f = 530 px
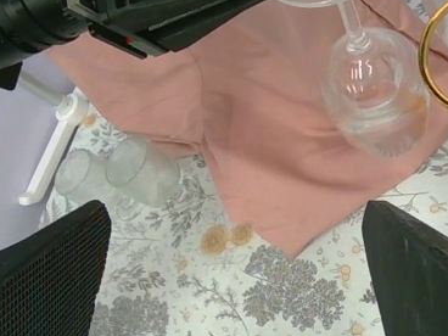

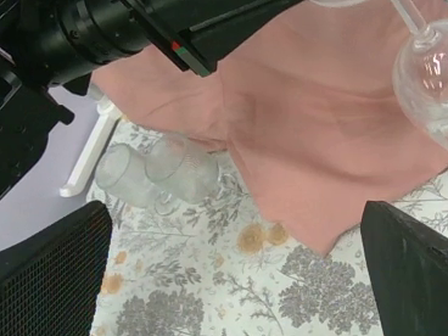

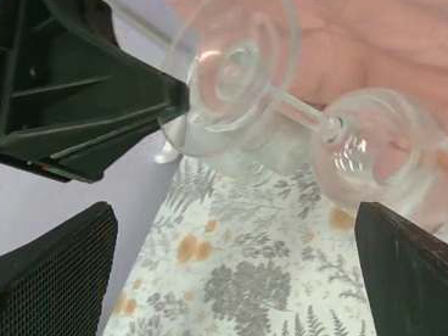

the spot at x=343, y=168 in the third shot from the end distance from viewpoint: 55.3 cm
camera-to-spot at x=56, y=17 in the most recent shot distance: 23.8 cm
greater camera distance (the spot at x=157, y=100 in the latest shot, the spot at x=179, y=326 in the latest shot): the spot at x=179, y=326 in the latest shot
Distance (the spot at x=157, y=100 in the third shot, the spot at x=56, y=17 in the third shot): 7.4 cm
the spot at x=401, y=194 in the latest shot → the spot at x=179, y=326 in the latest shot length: 55.6 cm
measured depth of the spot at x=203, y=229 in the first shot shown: 67.1 cm
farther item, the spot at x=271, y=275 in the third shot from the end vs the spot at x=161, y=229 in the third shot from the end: the spot at x=161, y=229 in the third shot from the end
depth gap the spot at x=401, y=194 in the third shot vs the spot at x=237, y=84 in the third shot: 6.2 cm
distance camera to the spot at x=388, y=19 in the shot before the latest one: 47.2 cm
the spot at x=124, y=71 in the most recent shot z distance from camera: 21.6 cm
